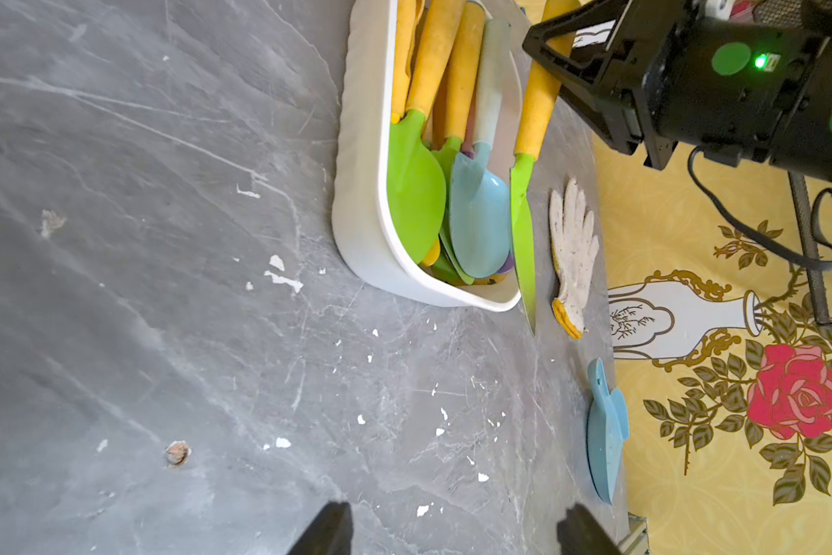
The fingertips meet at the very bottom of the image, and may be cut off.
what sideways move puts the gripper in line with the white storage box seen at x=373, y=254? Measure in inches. 1.7 in left
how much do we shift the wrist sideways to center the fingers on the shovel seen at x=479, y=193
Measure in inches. 1.0 in right
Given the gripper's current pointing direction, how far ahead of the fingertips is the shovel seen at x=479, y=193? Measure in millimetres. 264 mm
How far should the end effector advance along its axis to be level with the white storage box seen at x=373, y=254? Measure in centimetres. 16.1 cm
